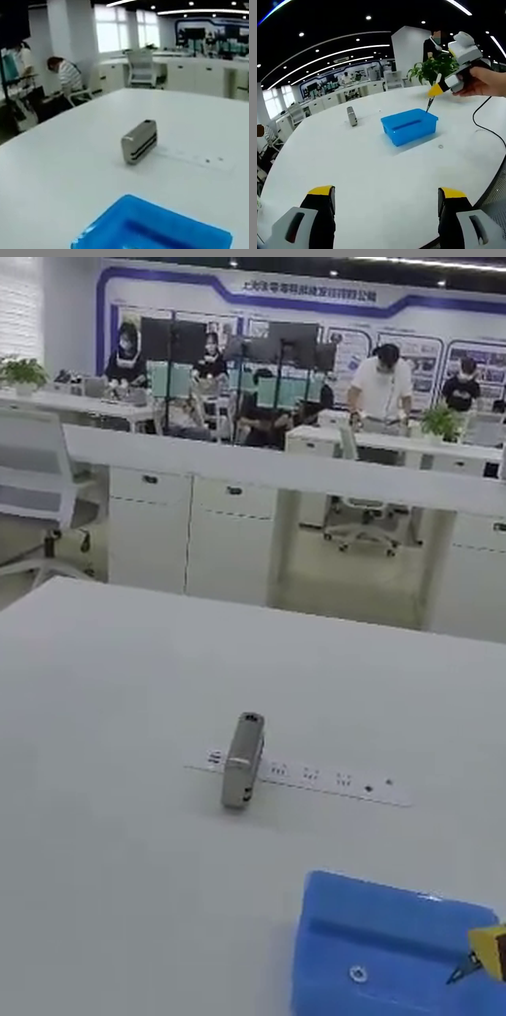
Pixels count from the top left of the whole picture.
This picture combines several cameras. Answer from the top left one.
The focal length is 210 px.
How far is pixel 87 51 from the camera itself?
4228 millimetres

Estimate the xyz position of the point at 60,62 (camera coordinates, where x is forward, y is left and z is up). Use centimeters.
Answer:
(217.4, 71.4, 71.0)

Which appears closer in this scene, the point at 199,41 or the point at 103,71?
the point at 103,71

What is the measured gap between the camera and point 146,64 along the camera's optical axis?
2.880 m

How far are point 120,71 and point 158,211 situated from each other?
312.9 centimetres

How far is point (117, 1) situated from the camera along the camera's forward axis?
16.350ft

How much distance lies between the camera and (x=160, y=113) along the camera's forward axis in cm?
75.8

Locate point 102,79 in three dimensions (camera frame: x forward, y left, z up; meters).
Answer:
(3.577, 0.389, 0.806)

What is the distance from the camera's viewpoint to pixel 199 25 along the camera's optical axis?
18.007ft

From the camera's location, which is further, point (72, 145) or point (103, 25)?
point (103, 25)

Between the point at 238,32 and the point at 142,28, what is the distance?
3054 millimetres

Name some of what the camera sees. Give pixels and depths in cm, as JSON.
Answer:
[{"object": "blue container", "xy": [153, 237], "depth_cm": 26.4}]

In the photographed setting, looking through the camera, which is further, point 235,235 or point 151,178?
point 151,178

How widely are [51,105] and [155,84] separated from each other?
1508mm

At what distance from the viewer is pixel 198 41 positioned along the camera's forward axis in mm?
4993

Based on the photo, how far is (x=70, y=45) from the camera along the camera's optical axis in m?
3.776

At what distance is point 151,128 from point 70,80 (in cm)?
185.7

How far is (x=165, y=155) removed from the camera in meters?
0.478
